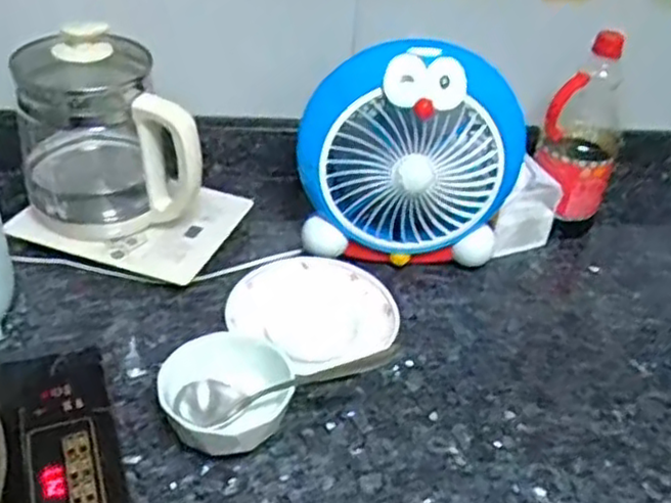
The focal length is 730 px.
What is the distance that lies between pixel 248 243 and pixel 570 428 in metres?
0.418

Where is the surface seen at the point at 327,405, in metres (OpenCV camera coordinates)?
(-0.007, 0.146, 0.695)

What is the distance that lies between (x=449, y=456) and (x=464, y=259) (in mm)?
272

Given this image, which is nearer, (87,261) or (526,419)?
(526,419)

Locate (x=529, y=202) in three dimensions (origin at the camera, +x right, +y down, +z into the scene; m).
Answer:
(0.242, -0.061, 0.904)

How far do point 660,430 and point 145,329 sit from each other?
518mm

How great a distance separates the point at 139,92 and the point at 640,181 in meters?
0.719

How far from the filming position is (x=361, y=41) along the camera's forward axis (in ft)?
2.937

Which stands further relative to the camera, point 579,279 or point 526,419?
point 579,279

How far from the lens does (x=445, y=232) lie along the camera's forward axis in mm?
823

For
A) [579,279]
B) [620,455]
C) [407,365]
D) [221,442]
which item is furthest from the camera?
[579,279]

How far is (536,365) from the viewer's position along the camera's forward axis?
0.764 meters

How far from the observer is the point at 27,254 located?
2.711 feet

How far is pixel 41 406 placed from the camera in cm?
60.6

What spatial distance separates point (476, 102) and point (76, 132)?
1.368ft

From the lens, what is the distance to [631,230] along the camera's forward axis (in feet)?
3.327

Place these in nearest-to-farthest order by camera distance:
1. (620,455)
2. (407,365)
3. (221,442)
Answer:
(221,442)
(620,455)
(407,365)

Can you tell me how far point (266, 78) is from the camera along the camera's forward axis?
0.918 m

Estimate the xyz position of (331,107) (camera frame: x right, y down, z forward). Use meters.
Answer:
(-0.003, -0.148, 0.756)

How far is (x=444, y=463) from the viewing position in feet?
2.133

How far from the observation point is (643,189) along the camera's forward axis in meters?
1.065

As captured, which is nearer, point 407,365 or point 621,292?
point 407,365

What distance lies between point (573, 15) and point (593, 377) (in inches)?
17.25
